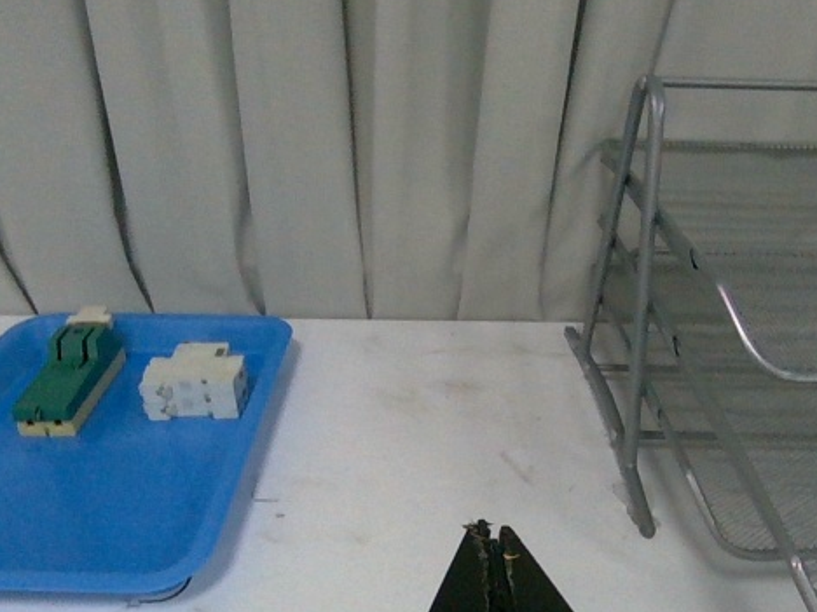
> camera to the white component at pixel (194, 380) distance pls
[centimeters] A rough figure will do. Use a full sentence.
From the lens, the white component at pixel (194, 380) is about 55 centimeters away.
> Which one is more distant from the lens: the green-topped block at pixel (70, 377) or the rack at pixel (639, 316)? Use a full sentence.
Of the two, the green-topped block at pixel (70, 377) and the rack at pixel (639, 316), the farther is the green-topped block.
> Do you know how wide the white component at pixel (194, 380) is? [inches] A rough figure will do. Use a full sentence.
The breadth of the white component at pixel (194, 380) is about 3 inches.
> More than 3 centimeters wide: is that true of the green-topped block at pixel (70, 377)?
yes
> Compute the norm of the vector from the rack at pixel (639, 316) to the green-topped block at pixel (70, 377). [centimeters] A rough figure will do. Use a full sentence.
The actual distance between the rack at pixel (639, 316) and the green-topped block at pixel (70, 377) is close to 45 centimeters.
